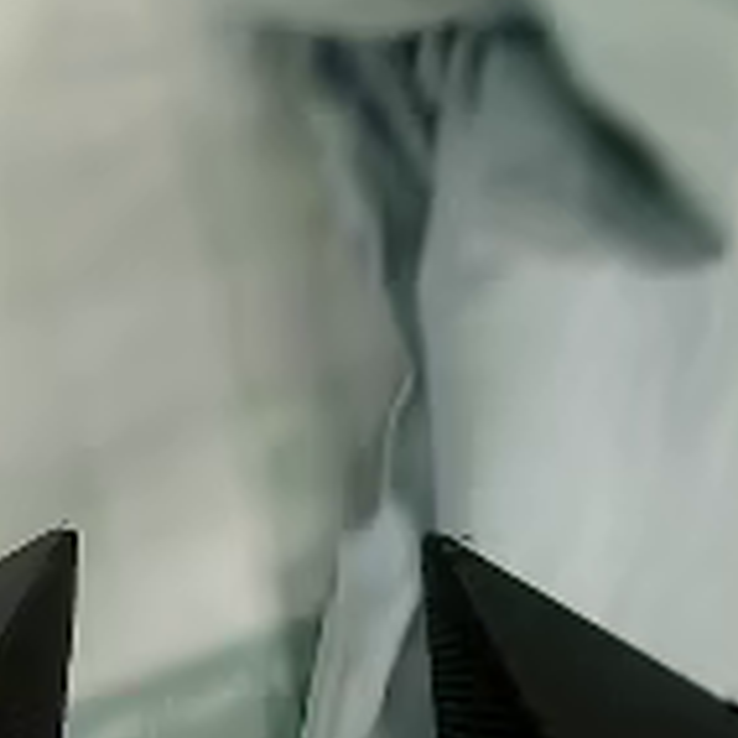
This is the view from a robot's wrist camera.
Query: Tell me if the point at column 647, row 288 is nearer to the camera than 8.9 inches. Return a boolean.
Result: False
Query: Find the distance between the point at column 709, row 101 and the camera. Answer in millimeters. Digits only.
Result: 378
